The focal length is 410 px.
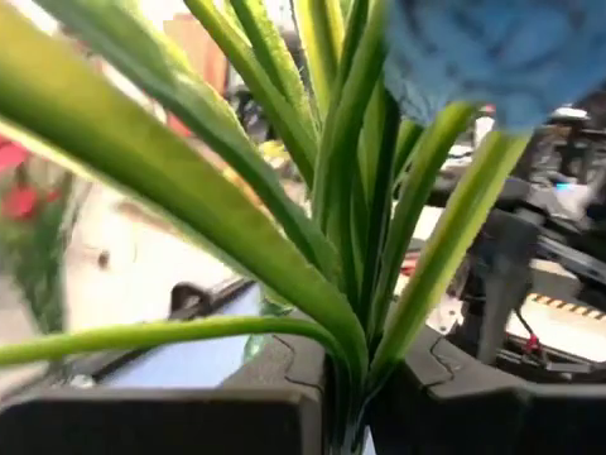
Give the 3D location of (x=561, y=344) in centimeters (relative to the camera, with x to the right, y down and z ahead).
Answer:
(37.7, 17.0, 58.5)

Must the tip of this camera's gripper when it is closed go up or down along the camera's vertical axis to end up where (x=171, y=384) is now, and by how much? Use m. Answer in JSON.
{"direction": "down", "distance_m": 0.173}

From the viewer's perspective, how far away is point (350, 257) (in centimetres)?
8.4

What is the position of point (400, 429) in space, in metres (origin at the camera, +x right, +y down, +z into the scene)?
(0.016, 0.032, 0.065)

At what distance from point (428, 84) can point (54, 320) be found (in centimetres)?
31.8

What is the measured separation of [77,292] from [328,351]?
259.4 cm

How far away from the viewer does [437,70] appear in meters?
0.059

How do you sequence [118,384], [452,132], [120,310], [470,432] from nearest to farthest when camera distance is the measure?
[470,432]
[452,132]
[118,384]
[120,310]

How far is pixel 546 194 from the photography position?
0.228 metres

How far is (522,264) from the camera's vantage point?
22.1 centimetres

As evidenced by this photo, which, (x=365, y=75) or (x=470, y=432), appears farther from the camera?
(x=365, y=75)

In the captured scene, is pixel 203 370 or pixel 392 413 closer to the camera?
pixel 392 413

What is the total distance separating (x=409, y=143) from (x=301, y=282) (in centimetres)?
3.4

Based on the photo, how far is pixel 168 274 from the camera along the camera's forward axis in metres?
2.553

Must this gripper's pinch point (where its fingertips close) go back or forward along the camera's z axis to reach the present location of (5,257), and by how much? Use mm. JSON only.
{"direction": "forward", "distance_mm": 162}

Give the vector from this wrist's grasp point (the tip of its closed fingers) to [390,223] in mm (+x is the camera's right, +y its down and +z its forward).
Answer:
(6, -21, -28)

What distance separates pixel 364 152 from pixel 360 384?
0.146 ft

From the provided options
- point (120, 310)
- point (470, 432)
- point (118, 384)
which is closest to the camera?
point (470, 432)

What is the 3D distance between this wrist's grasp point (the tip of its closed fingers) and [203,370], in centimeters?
46.8

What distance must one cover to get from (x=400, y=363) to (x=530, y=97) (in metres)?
0.044

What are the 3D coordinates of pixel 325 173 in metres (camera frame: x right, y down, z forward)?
(0.004, -0.010, 0.080)

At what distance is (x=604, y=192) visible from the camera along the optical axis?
0.217 meters

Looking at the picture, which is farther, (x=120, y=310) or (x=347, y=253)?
(x=120, y=310)

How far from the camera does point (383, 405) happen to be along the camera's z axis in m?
0.074

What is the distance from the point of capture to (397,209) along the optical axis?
0.262 ft

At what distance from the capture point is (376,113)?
74 mm

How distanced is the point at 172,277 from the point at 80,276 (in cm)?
54.6
